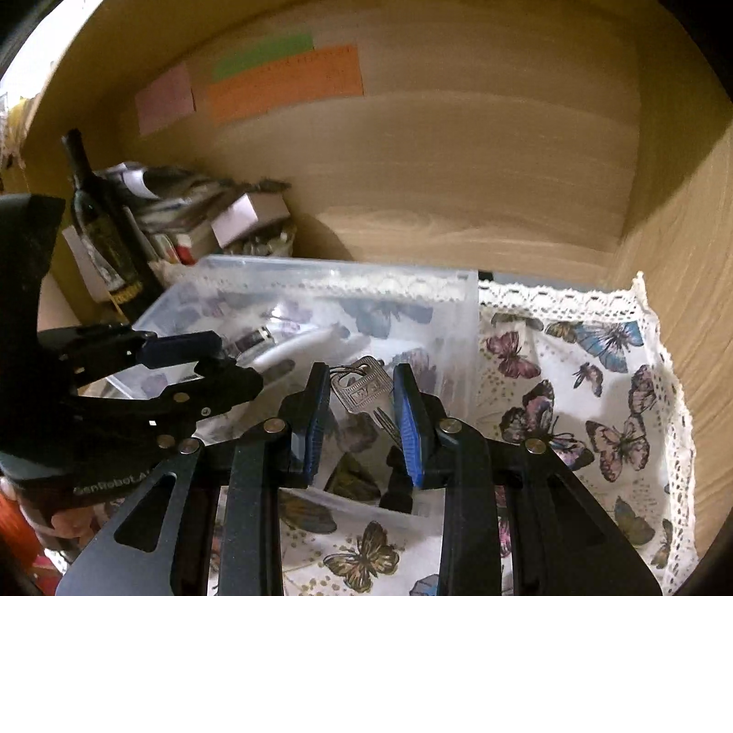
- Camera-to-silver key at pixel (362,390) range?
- 121 mm
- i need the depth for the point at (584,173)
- 208 mm
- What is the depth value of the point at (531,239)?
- 282 mm
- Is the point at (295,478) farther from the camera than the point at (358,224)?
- No
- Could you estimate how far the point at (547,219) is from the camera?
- 260 mm
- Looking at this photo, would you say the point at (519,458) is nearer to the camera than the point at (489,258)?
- Yes
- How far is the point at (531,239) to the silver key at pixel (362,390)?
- 282 mm
